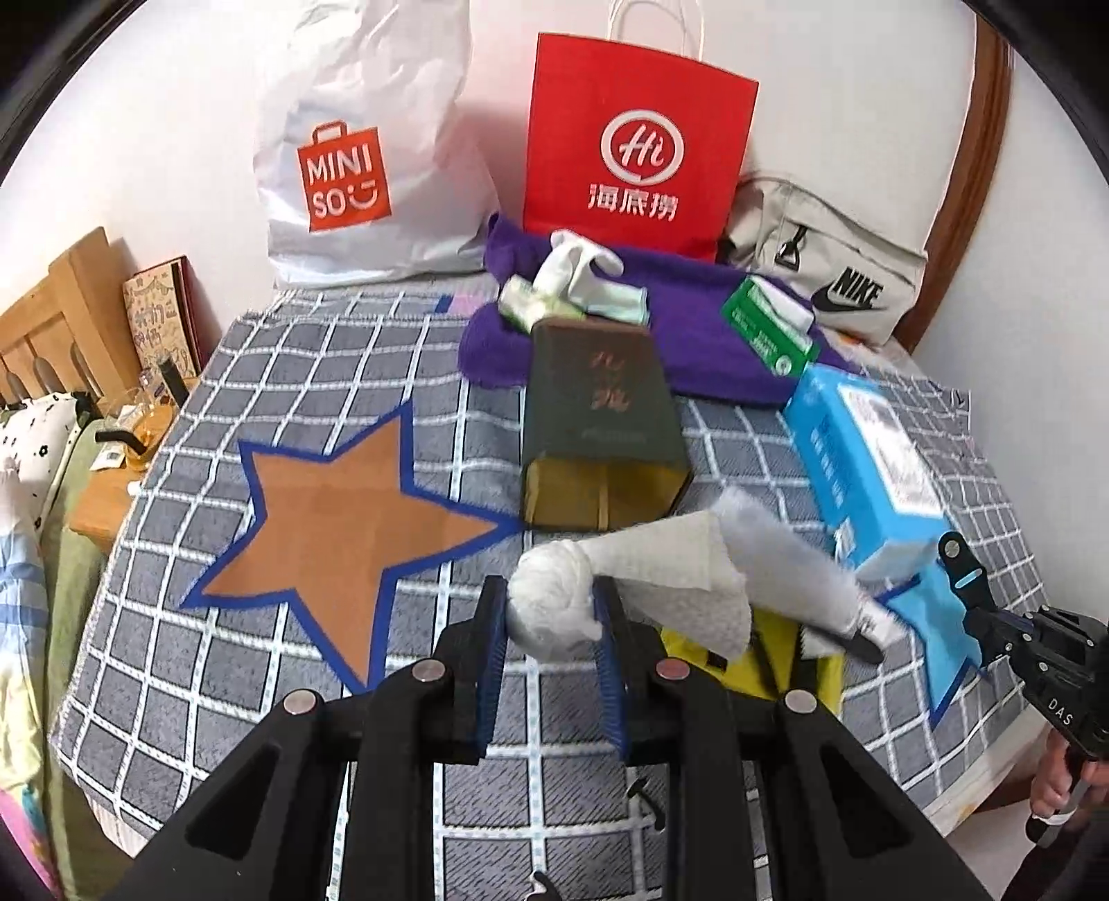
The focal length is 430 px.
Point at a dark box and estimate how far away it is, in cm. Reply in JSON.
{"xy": [600, 430], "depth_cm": 19.6}
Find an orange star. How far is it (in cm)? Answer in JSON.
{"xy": [333, 527], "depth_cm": 21.6}
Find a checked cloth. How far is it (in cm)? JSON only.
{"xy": [278, 652], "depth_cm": 16.8}
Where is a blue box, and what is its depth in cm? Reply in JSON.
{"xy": [867, 465], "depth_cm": 21.8}
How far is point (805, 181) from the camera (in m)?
0.35
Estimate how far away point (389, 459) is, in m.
0.25
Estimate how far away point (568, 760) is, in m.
0.16
